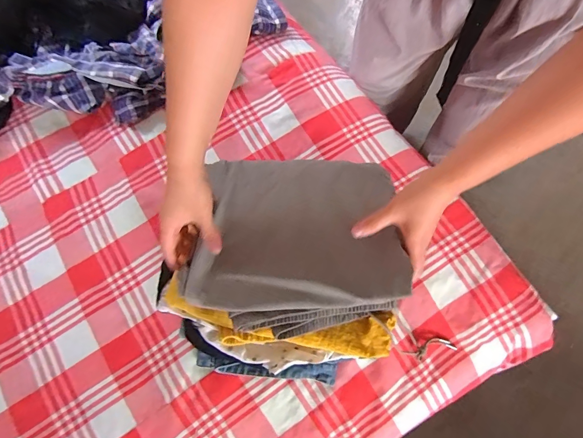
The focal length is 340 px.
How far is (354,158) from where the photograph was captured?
630 mm

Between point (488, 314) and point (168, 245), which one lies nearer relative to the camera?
point (168, 245)

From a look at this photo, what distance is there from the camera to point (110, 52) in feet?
2.292

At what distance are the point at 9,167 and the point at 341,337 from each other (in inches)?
27.61

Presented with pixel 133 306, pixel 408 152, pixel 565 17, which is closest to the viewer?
pixel 565 17

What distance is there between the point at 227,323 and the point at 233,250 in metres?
0.099

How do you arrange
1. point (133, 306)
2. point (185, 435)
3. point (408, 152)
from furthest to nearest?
point (408, 152)
point (133, 306)
point (185, 435)

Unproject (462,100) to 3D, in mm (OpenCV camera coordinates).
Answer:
(314, -215, 607)

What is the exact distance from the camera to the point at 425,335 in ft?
1.780

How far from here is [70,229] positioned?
25.23 inches

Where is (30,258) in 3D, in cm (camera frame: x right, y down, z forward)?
(-44.5, 6.9, 62.9)

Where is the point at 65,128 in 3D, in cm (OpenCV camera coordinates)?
(-44.3, -17.8, 72.6)

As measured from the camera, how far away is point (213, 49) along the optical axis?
0.373 m

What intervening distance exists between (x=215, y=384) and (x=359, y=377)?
0.227m

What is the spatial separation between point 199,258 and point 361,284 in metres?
0.219

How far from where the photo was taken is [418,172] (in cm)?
61.8

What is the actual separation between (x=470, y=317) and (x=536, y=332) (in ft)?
0.396

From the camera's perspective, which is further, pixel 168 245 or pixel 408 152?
pixel 408 152

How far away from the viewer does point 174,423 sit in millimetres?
521

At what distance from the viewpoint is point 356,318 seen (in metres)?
0.463

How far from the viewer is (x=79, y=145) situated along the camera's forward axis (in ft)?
2.321

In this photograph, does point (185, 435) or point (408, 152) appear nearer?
point (185, 435)

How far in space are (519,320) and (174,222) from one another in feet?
1.854
